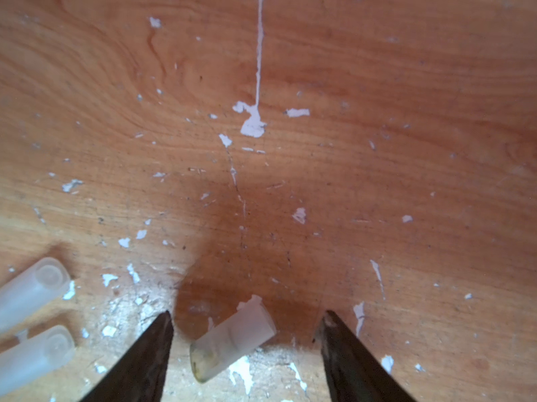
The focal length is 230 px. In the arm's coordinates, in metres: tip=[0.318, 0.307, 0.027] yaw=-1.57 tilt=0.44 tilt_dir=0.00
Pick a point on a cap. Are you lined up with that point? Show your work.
Cap: at (232, 339)
Spot straight below the gripper: (244, 310)
Error right in the image ≈ -0.006 m
Error up in the image ≈ -0.013 m
Image right, in the arm's axes = (cos(yaw), sin(yaw)) = (cos(-1.57), sin(-1.57)) = (0.001, -1.000)
Image up, in the arm's axes = (-sin(yaw), cos(yaw)) = (1.000, 0.001)
Move = error right · image right + error up · image up = -0.006 · (0.001, -1.000) + (-0.013) · (1.000, 0.001) = (-0.013, 0.006) m
Goal = tip + move = (0.318, 0.307) + (-0.013, 0.006) = (0.305, 0.313) m
Length of the move = √((-0.013)² + 0.006²) = 0.014 m
Lined up (within 0.02 m)? 0.014 < 0.02, so yes
